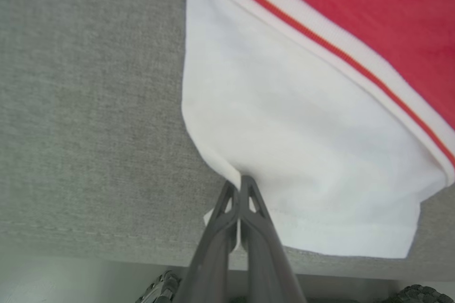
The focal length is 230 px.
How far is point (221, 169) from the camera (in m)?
0.10
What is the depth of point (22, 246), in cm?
11.2
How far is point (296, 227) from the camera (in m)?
0.12
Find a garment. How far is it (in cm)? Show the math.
Position in the image: (303, 121)
Edges: (236, 184), (376, 51)
Size in pixels = sqrt((376 - 236)**2 + (184 - 51)**2) = 193 px
Physical size ~ 8.2 cm
Distance = focal length * physical size / size in pixels = 230 * 8.2 / 193 = 9.8 cm
